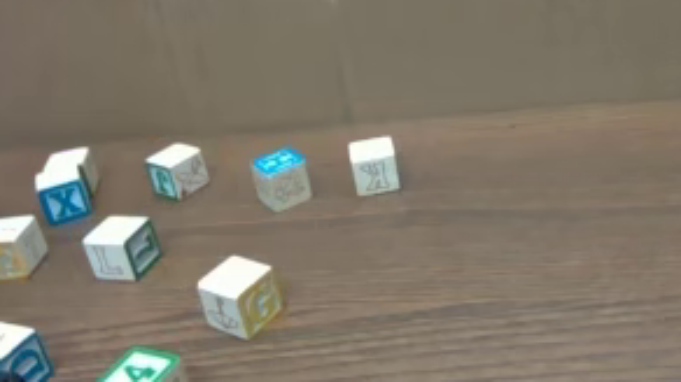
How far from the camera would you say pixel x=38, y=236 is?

approx. 53.7 cm

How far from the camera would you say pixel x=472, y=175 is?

approx. 53.4 cm

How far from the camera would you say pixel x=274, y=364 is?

approx. 39.8 cm

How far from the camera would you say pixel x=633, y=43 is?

approx. 57.0 cm

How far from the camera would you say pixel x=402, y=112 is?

approx. 64.5 cm

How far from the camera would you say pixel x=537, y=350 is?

approx. 36.6 cm

